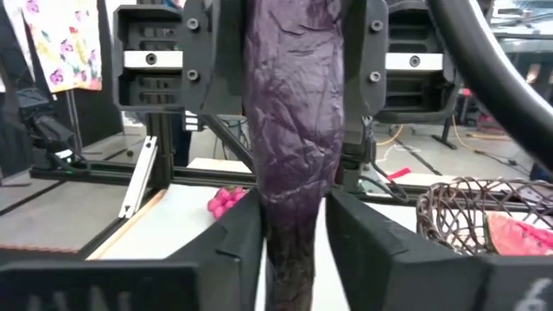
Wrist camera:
fingertips to the watermelon slice along approach axis = 16.1 centimeters
L/R of the watermelon slice w.r.t. gripper = Right
EE vertical move in image to aim at the watermelon slice = Down
